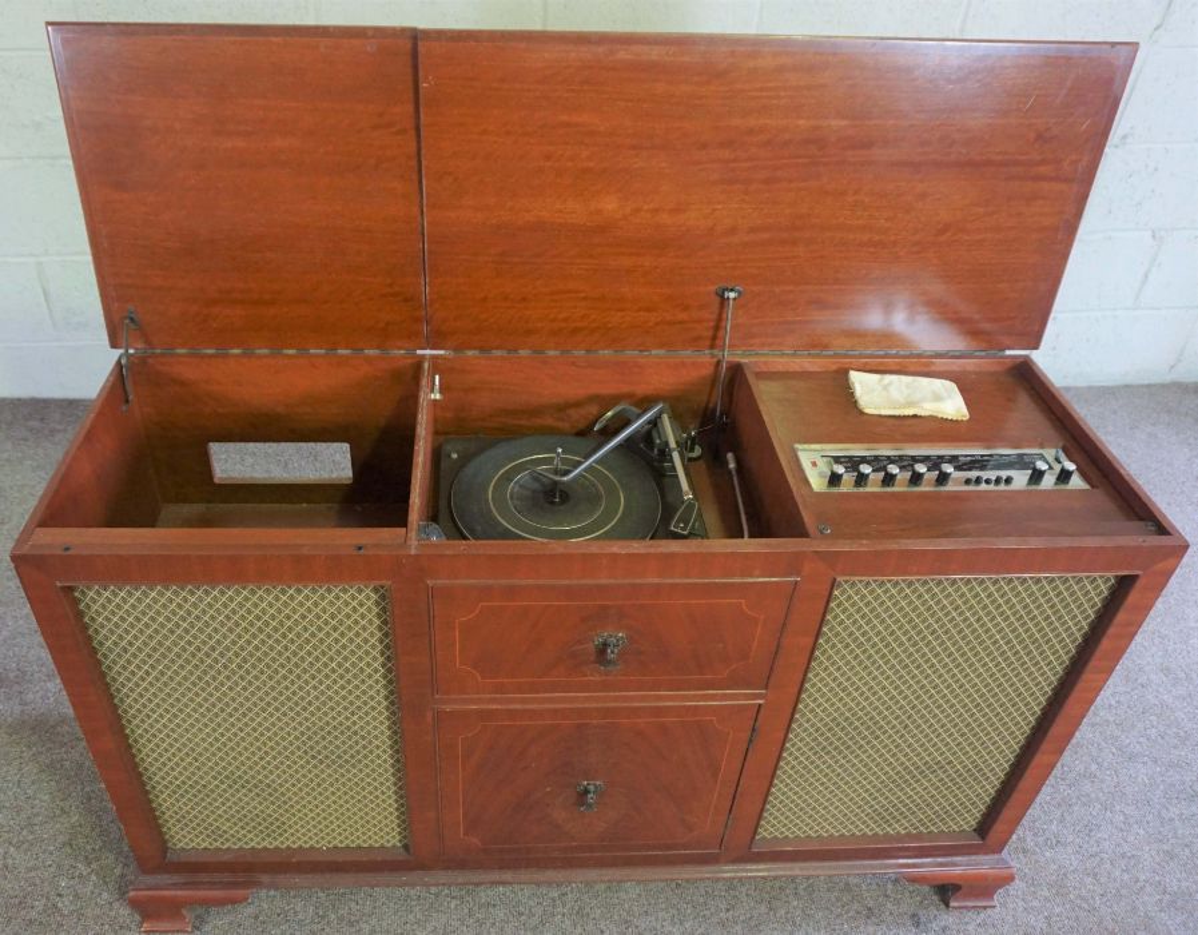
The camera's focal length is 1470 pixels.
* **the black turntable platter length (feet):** 1
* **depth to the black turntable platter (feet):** 6
